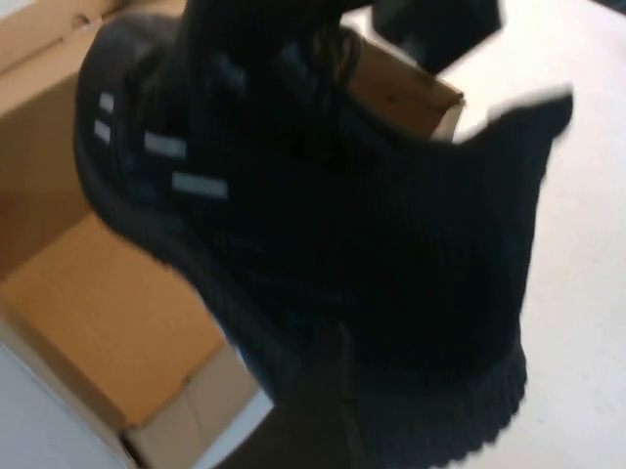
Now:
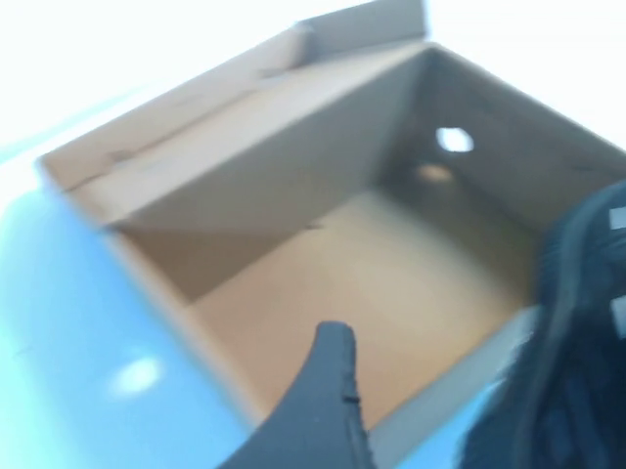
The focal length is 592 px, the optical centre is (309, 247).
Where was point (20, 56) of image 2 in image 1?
out of view
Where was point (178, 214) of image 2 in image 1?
out of view
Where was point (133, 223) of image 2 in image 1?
out of view
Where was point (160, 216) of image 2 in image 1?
out of view
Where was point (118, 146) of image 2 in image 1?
out of view
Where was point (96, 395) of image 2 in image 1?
out of view
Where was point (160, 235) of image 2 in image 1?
out of view
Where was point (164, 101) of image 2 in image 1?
out of view
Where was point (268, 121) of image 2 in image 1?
[67, 67]
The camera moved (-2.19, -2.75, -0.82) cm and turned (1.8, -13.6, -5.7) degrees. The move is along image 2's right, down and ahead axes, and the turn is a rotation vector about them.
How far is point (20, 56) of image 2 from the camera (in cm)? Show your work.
Same point in image 1: out of view, so can't triangulate
Estimated depth: about 57.3 cm
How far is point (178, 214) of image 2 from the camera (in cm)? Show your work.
Same point in image 1: out of view, so can't triangulate
Estimated depth: about 43.5 cm
